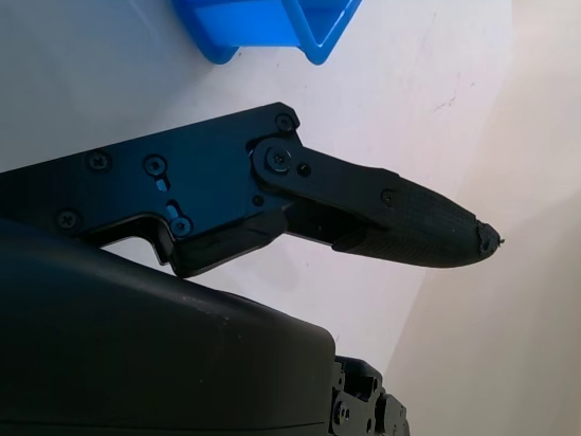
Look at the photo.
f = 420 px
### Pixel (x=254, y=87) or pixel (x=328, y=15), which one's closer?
Pixel (x=328, y=15).

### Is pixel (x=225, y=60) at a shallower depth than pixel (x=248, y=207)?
No.

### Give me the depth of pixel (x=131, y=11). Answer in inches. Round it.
8 inches.

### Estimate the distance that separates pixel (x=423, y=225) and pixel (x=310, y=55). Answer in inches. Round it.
6 inches.

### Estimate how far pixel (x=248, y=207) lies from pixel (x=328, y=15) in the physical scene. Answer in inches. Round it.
7 inches.

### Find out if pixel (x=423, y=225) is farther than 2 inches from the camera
Yes.

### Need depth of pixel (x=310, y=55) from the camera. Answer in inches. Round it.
8 inches.

